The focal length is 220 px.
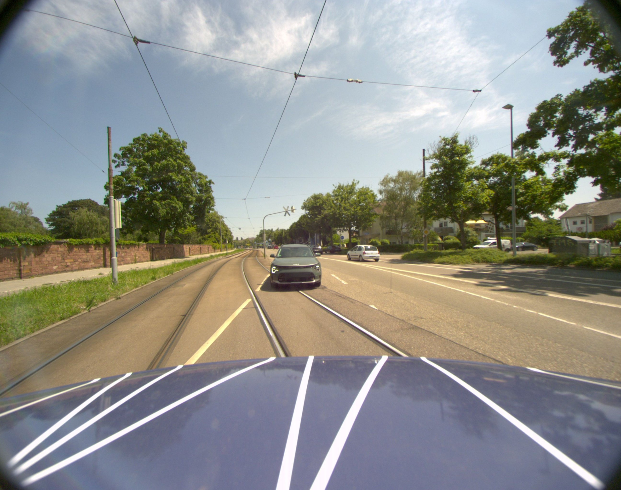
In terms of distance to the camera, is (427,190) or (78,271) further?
(427,190)

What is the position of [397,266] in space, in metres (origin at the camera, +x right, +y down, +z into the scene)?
(6.17, 1.35, 15.77)

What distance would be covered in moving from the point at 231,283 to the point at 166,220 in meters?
21.8

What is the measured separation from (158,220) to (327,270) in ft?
78.6

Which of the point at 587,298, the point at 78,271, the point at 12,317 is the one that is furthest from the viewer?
the point at 78,271

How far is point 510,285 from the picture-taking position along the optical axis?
26.2 feet

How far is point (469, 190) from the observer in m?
20.8

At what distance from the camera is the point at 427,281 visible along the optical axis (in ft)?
29.9

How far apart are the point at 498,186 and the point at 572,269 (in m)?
12.8

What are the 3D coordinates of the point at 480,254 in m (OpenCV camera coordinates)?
(12.16, 0.52, 15.74)

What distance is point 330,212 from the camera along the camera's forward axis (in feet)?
115

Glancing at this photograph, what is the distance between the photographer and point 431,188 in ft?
60.0

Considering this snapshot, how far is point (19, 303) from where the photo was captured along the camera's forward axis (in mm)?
6036

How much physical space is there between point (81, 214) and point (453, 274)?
77.7m

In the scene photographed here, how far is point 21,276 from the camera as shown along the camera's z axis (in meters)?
10.9

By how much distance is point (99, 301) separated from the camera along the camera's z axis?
6399 millimetres

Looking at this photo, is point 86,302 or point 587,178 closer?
point 86,302

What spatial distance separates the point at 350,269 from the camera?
46.7 feet

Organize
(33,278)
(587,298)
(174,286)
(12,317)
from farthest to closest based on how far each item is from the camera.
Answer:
(33,278)
(174,286)
(587,298)
(12,317)

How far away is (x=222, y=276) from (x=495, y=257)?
703 inches

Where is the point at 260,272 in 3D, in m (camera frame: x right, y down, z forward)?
(-3.20, 1.56, 13.53)

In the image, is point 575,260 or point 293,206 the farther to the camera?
point 293,206

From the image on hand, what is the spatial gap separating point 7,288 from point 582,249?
33272mm
